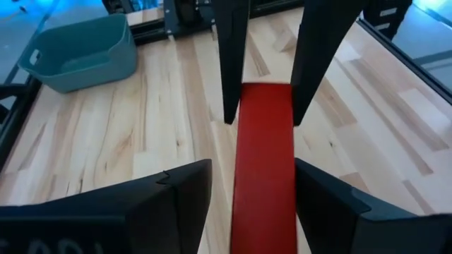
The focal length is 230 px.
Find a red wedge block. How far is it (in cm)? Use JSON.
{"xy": [264, 229], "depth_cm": 8.4}
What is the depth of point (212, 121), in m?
0.39
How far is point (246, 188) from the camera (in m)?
0.09
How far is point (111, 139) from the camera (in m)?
0.39
